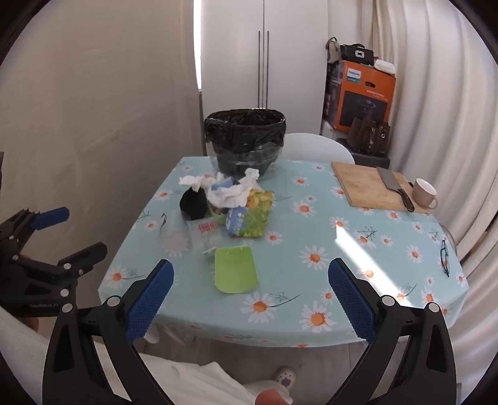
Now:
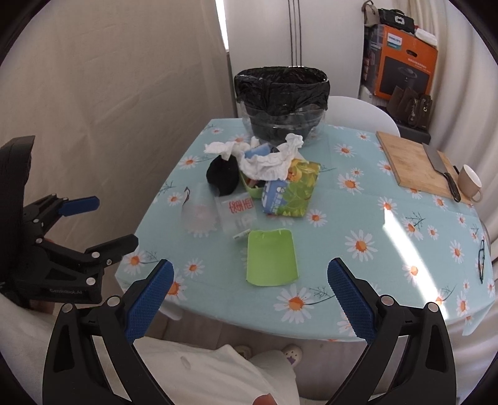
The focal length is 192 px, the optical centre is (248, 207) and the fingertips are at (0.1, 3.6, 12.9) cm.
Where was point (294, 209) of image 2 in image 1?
[253, 230]
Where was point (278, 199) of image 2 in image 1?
[239, 223]
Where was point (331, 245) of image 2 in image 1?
[287, 258]
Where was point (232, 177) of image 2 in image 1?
[201, 205]
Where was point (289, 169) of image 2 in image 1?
[248, 197]
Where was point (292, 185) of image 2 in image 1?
[250, 210]
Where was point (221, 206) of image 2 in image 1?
[192, 228]
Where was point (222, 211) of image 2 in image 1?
[193, 232]
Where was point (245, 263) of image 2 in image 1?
[213, 276]
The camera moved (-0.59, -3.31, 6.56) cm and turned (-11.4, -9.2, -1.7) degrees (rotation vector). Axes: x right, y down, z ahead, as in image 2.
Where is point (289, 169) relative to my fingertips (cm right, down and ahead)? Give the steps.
Match in image 1: (248, 197)
Lens distortion: too large to triangulate
Estimated depth ≈ 33.1 cm
Right of the camera ≈ 7.3 cm
Down from the camera ≈ -6.7 cm
Offset = (right, down, depth) - fingertips = (7.3, -6.7, 33.1) - (0.1, 3.6, 12.9) = (7.2, -10.3, 20.2) cm
Between the fingers? no
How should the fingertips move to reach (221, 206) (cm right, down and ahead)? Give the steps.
Match in image 1: (192, 228)
Lens distortion: small
Corrected for the turn = (192, 228) rotated by (11.4, 9.2, 1.7) degrees = (224, 188)
Parallax in y = 188 - 206 = -18 px
Pixels from centre = 188 - 207 = -19 px
Depth = (focal length * move down - pixels from centre * move ahead) / parallax = (192 * (-3.31) - (-19) * 6.56) / (-18) = (-635.52 - (-124.64)) / (-18) = -510.88 / (-18) = 28.4 cm
Right of the camera = (x - centre x) * depth / focal length = (221 - 248) * 28.4 / 192 = -4.0 cm
Down from the camera = (y - centre y) * depth / focal length = (206 - 207) * 28.4 / 192 = -0.1 cm
Offset = (right, down, depth) - fingertips = (-4.0, -0.1, 28.4) - (0.1, 3.6, 12.9) = (-4.1, -3.7, 15.5) cm
Between the fingers? no
